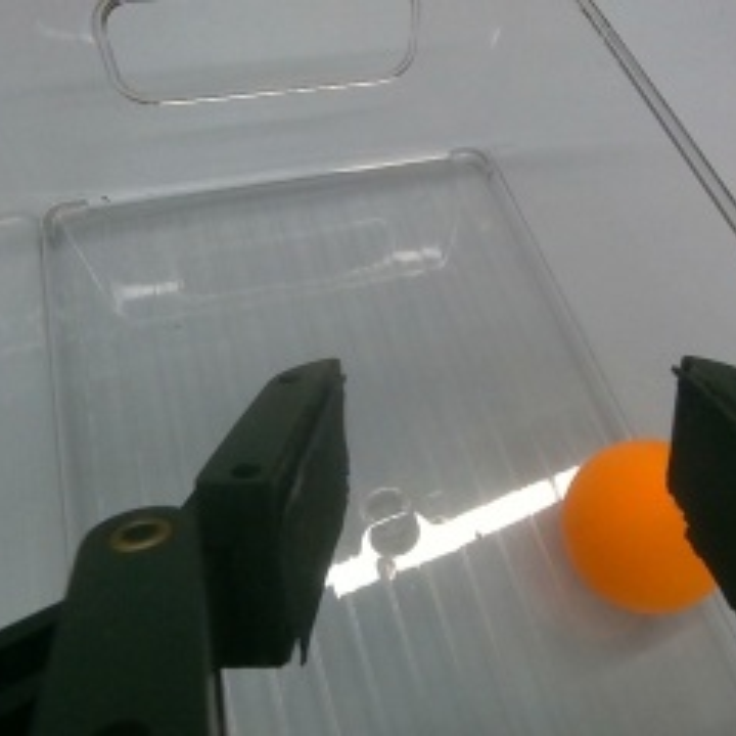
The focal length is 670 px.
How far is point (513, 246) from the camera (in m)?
0.230
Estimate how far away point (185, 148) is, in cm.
23.1
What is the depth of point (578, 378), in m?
0.207
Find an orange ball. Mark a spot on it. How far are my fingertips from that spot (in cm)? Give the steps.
Where the fingertips would meet: pixel (501, 412), depth: about 11.4 cm
Orange ball: pixel (636, 562), depth: about 14.6 cm
Ahead = object depth - fingertip depth = 14.6 - 11.4 = 3.2 cm
Right of the fingertips: about 3.2 cm
Down from the fingertips: about 3.5 cm
Total distance = sqrt(ahead^2 + right^2 + down^2) = sqrt(3.2^2 + 3.2^2 + 3.5^2) = 5.7 cm
